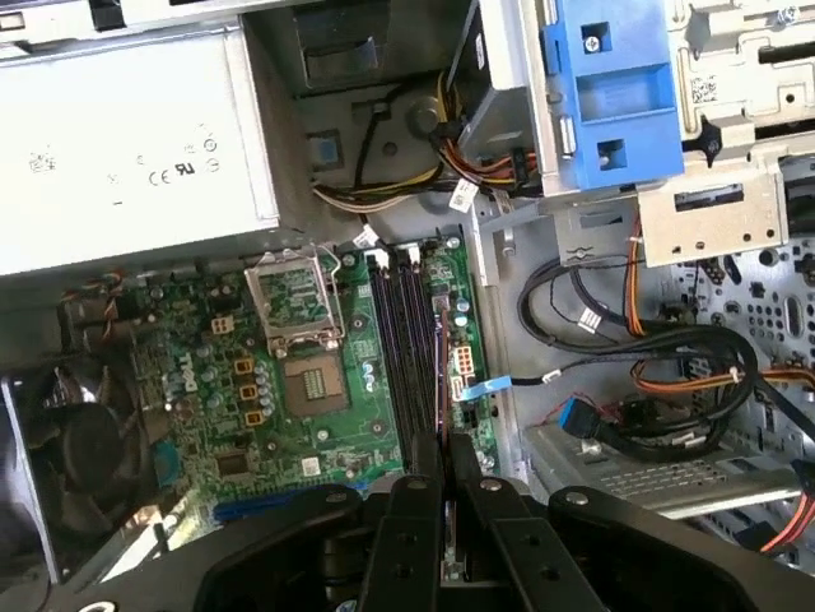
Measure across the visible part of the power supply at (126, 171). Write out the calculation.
Actual span ≈ 7.9 cm
Opposite edges: (104, 44), (140, 249)
Span in the image = sqrt((140 - 104)^2 + (249 - 44)^2) = 208 px
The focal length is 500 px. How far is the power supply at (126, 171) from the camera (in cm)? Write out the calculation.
Depth = focal length * actual span / span in the image = 500 * 7.9 / 208 = 19.0 cm
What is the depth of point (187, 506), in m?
0.356
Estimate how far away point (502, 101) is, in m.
0.214
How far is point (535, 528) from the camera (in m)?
0.094
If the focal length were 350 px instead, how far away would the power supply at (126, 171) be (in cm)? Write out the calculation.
Depth = focal length * actual span / span in the image = 350 * 7.9 / 208 = 13.3 cm
